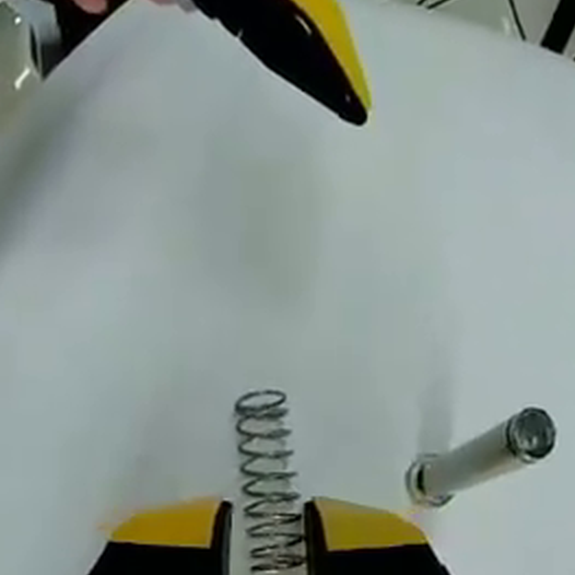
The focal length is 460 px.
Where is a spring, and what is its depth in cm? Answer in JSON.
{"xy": [272, 512], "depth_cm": 12.2}
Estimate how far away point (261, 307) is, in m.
0.16
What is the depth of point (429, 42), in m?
0.29
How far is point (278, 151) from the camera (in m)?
0.20
